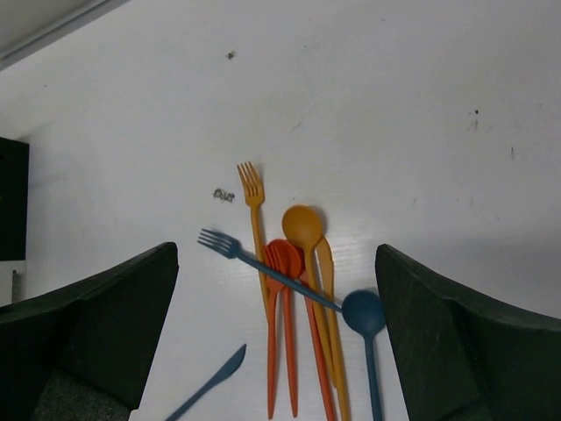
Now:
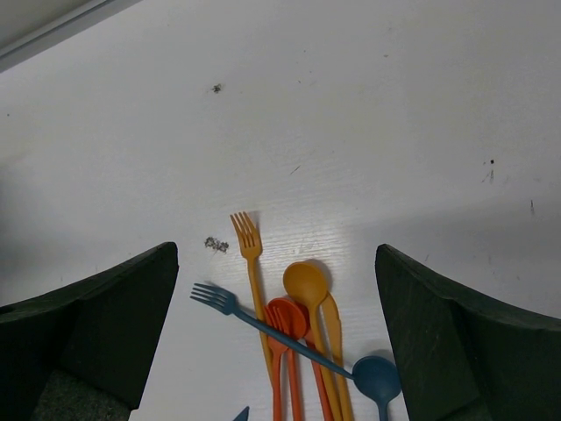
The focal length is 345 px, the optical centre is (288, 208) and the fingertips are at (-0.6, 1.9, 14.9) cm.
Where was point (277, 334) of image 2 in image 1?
[274, 274]
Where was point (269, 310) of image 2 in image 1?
[268, 251]
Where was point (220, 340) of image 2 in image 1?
[223, 282]
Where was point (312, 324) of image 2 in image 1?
[307, 264]
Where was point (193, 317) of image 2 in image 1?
[199, 262]
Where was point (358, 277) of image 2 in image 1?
[351, 220]
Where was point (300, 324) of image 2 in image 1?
[296, 264]
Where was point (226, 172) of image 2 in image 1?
[235, 130]
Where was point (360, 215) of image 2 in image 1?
[354, 164]
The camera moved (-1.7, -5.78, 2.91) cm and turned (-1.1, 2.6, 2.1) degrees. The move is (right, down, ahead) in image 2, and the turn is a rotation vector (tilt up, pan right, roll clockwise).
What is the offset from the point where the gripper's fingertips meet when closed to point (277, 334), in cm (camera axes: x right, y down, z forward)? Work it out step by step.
In image 1: (274, 274)
Lens distortion: small
Without the rotation = (274, 274) rotated by (1.1, -2.6, -2.1) degrees = (261, 268)
Shift in y = 268 - 334 = -66 px
Pixels from centre = 268 - 208 = 60 px
Depth = (focal length * move down - pixels from centre * move ahead) / shift = (345 * (-5.78) - 60 * 2.91) / (-66) = (-1994.1 - 174.6) / (-66) = -2168.7 / (-66) = 32.9 cm
Right of the camera = (x - centre x) * depth / focal length = (277 - 288) * 32.9 / 345 = -1.0 cm
Down from the camera = (y - centre y) * depth / focal length = (334 - 208) * 32.9 / 345 = 12.0 cm
From the fingertips = (right, down, depth) - fingertips = (-1.0, 12.0, 32.9) - (-0.6, 1.9, 14.9) = (-0.4, 10.1, 18.0) cm
Between the fingers? no
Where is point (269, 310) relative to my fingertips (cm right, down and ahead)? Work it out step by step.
In image 1: (268, 251)
Lens distortion: small
Without the rotation = (268, 251) rotated by (1.1, -2.6, -2.1) degrees = (254, 245)
Shift in y = 245 - 310 = -65 px
Pixels from centre = 245 - 208 = 37 px
Depth = (focal length * move down - pixels from centre * move ahead) / shift = (345 * (-5.78) - 37 * 2.91) / (-65) = (-1994.1 - 107.67) / (-65) = -2101.77 / (-65) = 32.3 cm
Right of the camera ~ -1.8 cm
Down from the camera ~ 9.7 cm
From the fingertips = (right, down, depth) - fingertips = (-1.8, 9.7, 32.3) - (-0.6, 1.9, 14.9) = (-1.2, 7.8, 17.4) cm
Between the fingers? no
